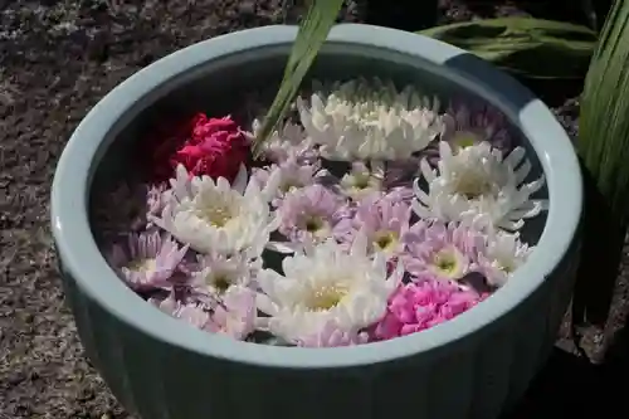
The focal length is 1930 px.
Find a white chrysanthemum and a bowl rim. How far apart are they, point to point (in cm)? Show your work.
White chrysanthemum: at (370, 121), depth ≈ 134.8 cm
Bowl rim: at (277, 356), depth ≈ 117.4 cm
Offset in the image plane ≈ 16.3 cm
Depth offset = 134.8 - 117.4 = 17.4 cm
Distance = sqrt(offset in the image plane^2 + depth offset^2) = sqrt(16.3^2 + 17.4^2) = 23.8 cm
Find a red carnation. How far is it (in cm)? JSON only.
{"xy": [211, 149], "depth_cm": 132.3}
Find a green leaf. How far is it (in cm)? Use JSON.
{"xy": [525, 45], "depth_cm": 152.5}
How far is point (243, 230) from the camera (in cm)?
129.0
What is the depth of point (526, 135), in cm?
131.0
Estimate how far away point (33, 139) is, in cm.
170.9
